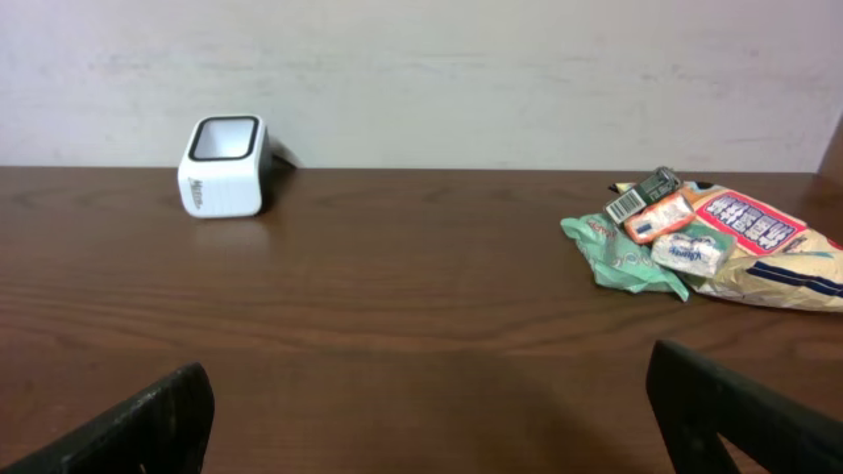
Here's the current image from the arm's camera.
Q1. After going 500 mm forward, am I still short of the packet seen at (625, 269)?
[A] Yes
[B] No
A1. [B] No

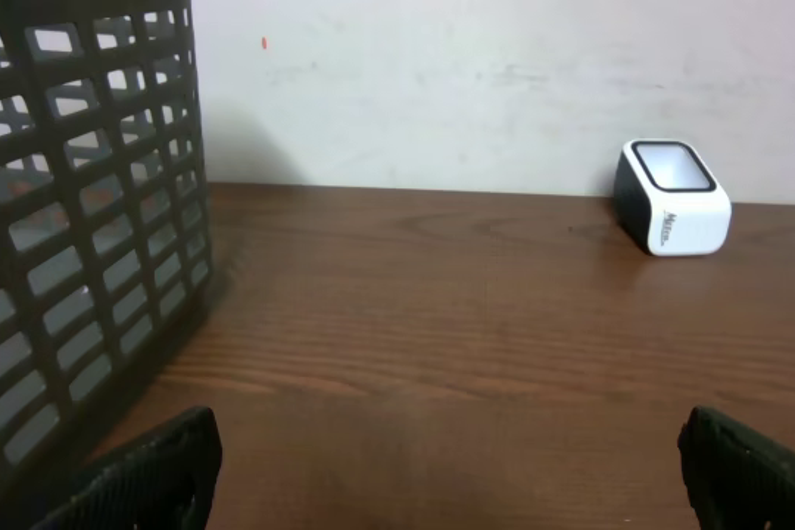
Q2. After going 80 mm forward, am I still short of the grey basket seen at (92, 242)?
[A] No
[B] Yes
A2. [B] Yes

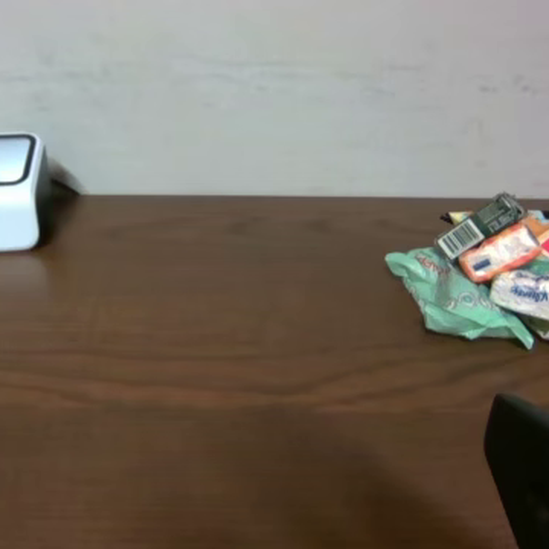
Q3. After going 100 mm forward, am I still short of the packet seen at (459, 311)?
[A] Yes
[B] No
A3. [A] Yes

